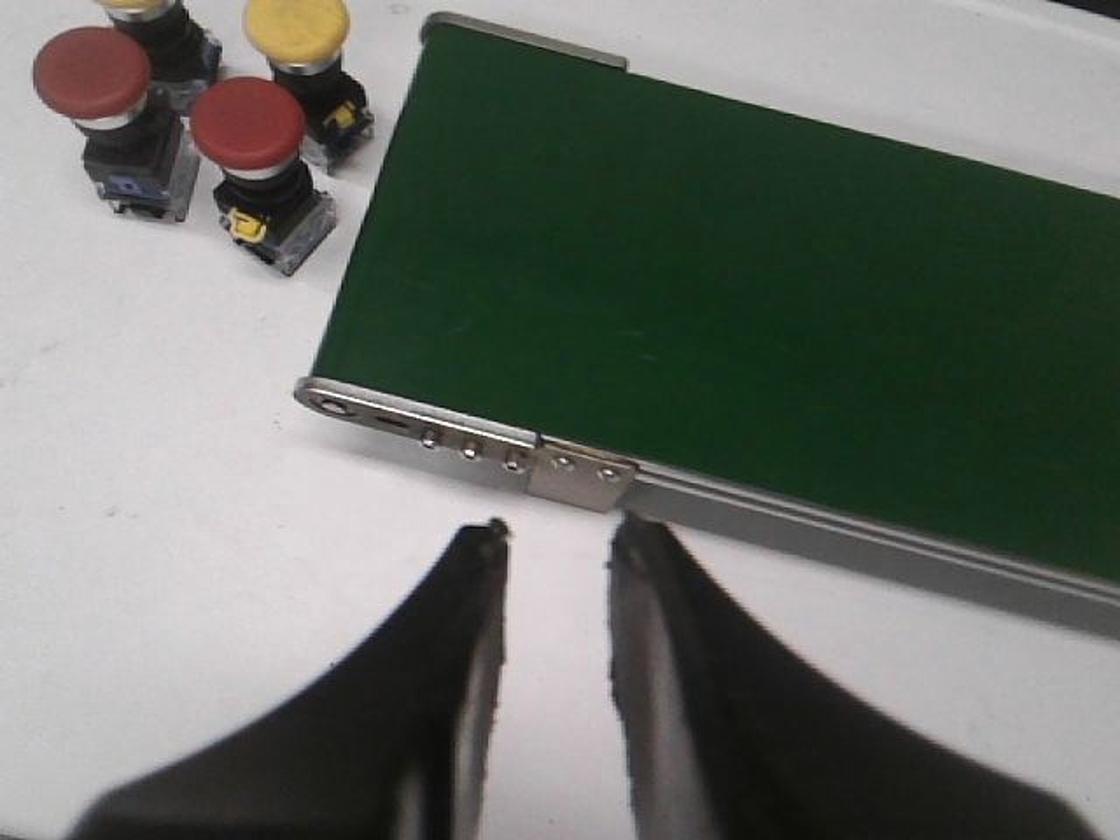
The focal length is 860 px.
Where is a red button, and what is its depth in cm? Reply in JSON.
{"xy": [91, 70], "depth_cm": 30.5}
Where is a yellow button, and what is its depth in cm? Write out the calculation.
Location: (289, 30)
Opposite edges: (245, 32), (347, 32)
Apparent size = 347 - 245 = 102 px
Real size ~ 3.6 cm
Distance from the camera = focal length * real size / apparent size = 860 * 3.6 / 102 = 30.4 cm
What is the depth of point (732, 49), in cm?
43.5
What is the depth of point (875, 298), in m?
0.314
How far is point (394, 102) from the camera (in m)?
0.407
